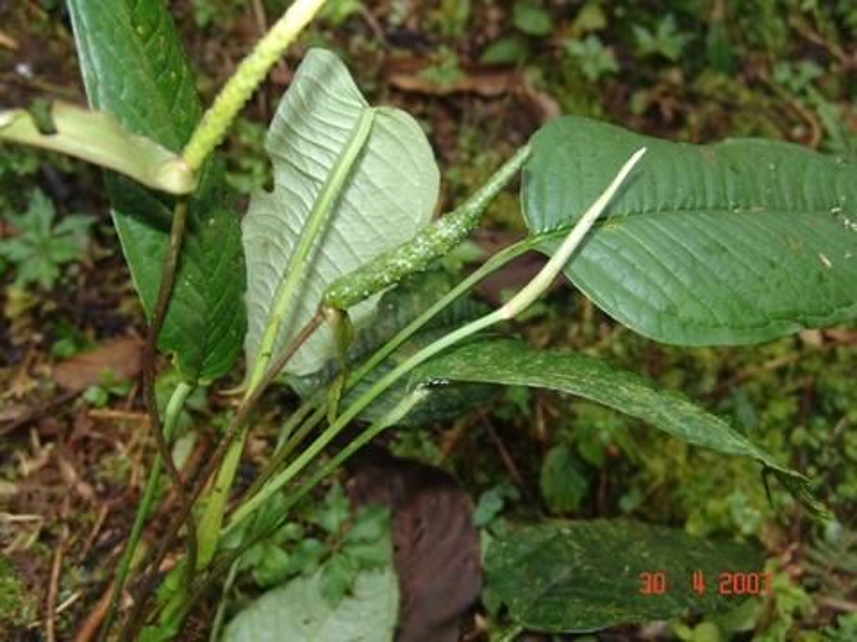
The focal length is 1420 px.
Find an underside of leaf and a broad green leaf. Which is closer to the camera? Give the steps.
Underside of leaf: pixel (357, 207), depth ≈ 68.0 cm
Broad green leaf: pixel (604, 393), depth ≈ 57.9 cm
Depths: 57.9 < 68.0
Answer: broad green leaf
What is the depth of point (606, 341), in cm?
99.6
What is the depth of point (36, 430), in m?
0.851
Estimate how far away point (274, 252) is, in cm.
69.7
